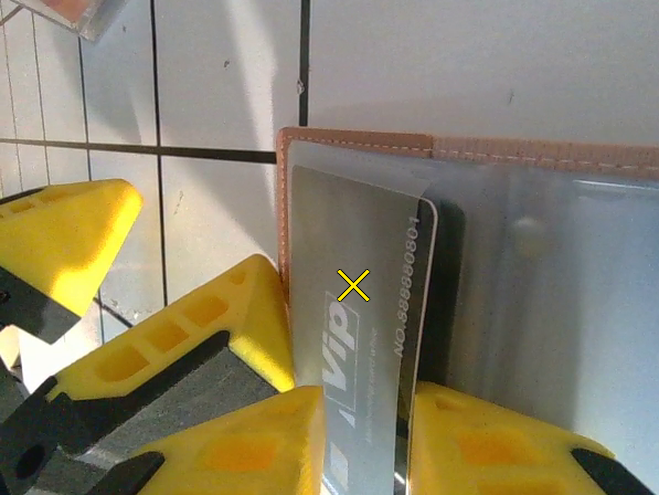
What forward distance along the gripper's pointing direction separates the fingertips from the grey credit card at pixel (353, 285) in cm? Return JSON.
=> {"value_cm": 1.3}
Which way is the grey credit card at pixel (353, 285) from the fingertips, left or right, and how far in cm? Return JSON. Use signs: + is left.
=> {"left_cm": 0.2}
